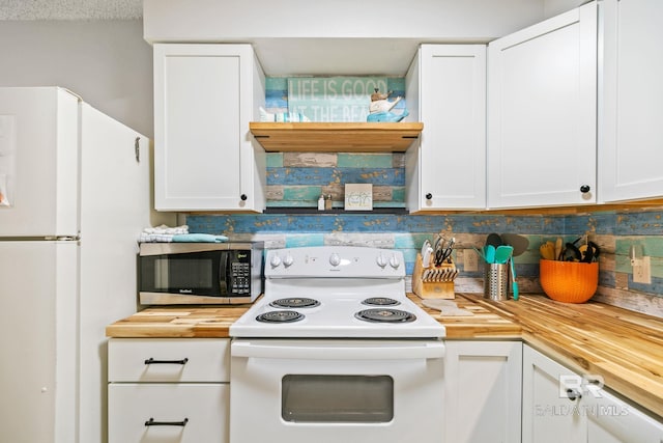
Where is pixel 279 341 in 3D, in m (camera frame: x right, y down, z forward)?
(-0.20, 0.46, 1.31)

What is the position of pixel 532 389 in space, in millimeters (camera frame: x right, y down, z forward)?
(720, 599, 1220)

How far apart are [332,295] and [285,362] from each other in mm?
625

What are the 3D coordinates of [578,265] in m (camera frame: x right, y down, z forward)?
(1.24, 0.22, 1.71)

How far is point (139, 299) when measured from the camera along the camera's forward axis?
1.62m

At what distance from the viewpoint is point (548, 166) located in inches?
58.8

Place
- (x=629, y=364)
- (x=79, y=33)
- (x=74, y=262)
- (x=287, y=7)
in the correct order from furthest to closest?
1. (x=79, y=33)
2. (x=287, y=7)
3. (x=74, y=262)
4. (x=629, y=364)

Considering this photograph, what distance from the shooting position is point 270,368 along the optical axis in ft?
4.20

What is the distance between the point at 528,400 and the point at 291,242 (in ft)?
4.41

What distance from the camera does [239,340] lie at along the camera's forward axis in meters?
1.31

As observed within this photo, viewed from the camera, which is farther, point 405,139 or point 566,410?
point 405,139

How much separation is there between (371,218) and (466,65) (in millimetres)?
927

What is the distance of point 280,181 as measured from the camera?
2.04 meters

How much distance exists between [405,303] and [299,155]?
104cm

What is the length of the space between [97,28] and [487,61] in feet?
7.22

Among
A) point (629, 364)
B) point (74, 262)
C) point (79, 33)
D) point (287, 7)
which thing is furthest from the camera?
point (79, 33)

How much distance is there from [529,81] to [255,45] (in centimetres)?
131

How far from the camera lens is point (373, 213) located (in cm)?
197

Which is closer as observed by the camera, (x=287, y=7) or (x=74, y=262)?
(x=74, y=262)

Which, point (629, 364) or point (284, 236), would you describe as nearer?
point (629, 364)

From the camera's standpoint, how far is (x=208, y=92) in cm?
167

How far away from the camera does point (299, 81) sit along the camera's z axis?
6.63ft

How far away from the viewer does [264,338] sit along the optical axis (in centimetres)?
131
